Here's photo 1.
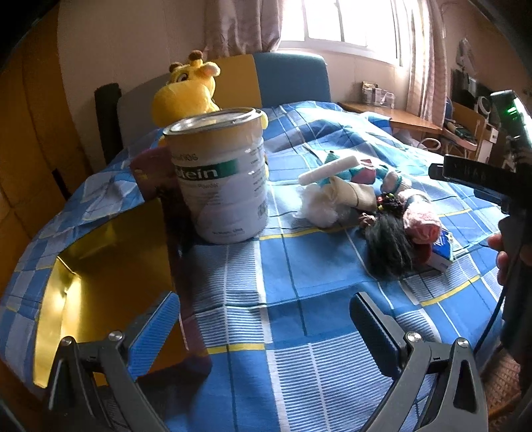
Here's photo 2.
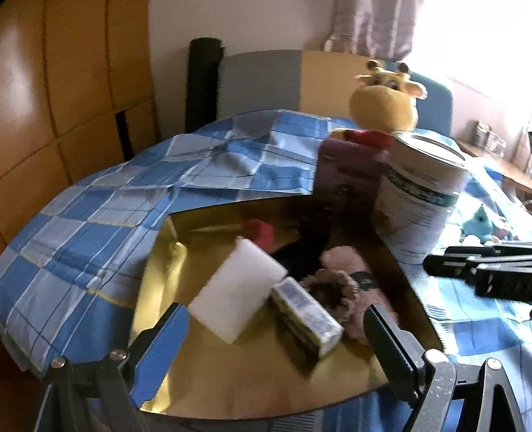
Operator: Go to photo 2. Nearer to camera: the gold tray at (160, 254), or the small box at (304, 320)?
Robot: Should be the small box.
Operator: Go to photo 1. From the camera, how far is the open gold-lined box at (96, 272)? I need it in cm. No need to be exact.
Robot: Its depth is about 27 cm.
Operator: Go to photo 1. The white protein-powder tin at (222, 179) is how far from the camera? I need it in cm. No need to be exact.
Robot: Somewhere near 22 cm.
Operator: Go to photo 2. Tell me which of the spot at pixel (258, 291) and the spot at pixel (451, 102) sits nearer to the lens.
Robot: That would be the spot at pixel (258, 291).
